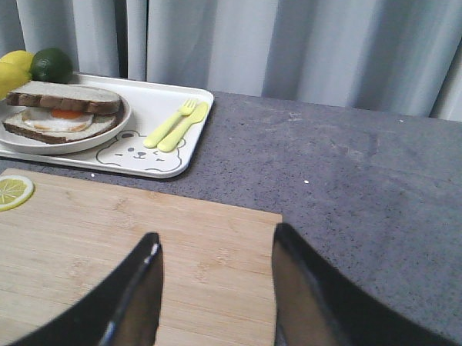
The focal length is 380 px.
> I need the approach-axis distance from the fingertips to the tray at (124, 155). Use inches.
14.8 in.
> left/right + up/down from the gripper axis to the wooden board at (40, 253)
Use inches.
Left: 6.4 in / down: 5.4 in.
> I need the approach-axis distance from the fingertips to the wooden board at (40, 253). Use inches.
7.7 in.
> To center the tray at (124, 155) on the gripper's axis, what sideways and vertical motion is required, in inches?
Left: 4.9 in / down: 4.4 in.
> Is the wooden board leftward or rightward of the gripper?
Left.
